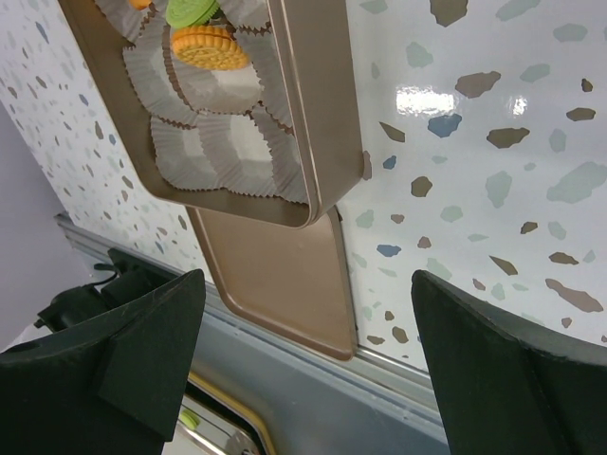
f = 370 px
### Which is the closer of the two, pixel x=289, y=423 or pixel x=249, y=175?
pixel x=249, y=175

### If you measured from the camera, how much farther would pixel x=174, y=43 be than pixel x=575, y=203 (inches)? Leave out the unit.
1.4

### Guess how far the lid is from the lens. [inches] Leave out the unit.
14.9

### Point to a tin.
x=308, y=95

